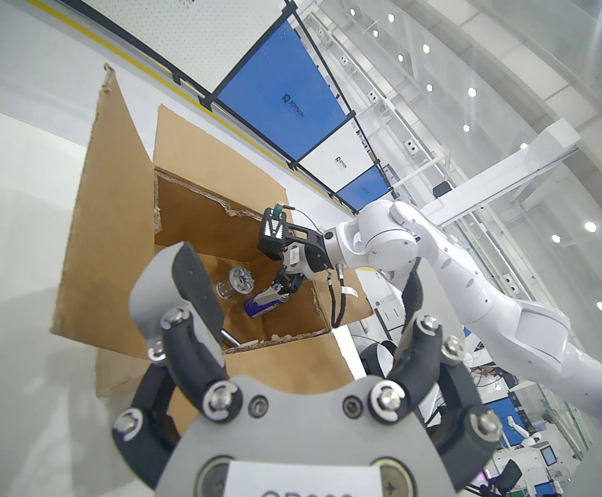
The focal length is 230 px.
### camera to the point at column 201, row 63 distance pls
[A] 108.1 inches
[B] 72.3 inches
[B]

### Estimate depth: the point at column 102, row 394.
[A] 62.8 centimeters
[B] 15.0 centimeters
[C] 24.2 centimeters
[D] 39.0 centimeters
[C]

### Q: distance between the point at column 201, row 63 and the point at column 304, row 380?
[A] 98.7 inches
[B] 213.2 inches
[A]

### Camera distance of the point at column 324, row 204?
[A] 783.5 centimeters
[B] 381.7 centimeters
[B]

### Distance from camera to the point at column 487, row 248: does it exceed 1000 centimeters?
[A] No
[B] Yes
[A]

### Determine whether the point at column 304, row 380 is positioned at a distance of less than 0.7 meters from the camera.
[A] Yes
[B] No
[A]

